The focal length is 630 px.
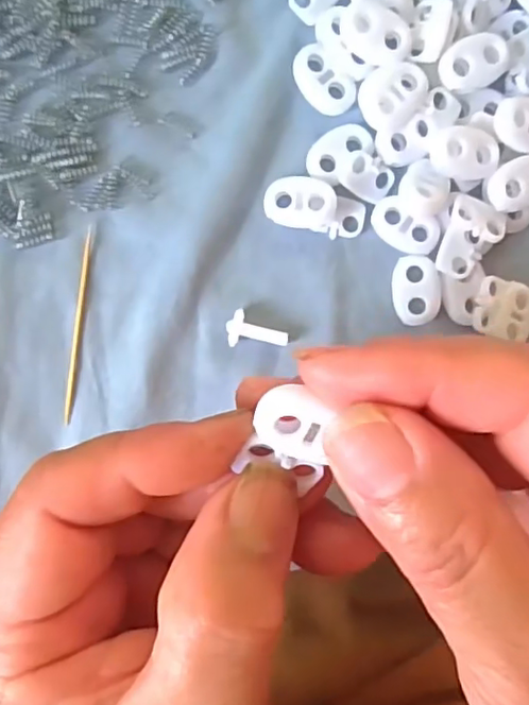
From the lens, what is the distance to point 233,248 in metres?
0.200

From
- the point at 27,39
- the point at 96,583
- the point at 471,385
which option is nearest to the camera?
the point at 471,385

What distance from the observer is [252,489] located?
4.83 inches

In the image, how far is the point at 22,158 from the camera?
0.631ft

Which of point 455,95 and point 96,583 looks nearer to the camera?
point 96,583

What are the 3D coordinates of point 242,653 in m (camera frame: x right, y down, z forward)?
(-0.004, 0.054, 0.112)

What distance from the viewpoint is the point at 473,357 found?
107 mm

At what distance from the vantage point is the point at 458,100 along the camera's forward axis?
194mm

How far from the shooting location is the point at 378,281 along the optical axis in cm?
20.3

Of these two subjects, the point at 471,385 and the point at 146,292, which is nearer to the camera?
the point at 471,385

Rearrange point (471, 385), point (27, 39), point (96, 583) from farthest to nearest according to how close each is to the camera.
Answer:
point (27, 39), point (96, 583), point (471, 385)

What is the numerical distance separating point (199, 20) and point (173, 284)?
3.20 inches

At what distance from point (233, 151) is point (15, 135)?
66 millimetres

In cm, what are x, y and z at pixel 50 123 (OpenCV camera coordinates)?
(-6.5, -6.9, 19.2)

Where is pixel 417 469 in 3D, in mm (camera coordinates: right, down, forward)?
(27, 20, 108)

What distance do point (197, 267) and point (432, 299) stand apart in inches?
2.95

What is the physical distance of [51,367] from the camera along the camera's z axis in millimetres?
198

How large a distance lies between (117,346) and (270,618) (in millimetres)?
108

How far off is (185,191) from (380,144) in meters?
0.062

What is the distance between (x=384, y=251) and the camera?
0.202 metres

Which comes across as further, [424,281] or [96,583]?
[424,281]

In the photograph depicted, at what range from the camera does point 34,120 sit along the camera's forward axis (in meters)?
0.192
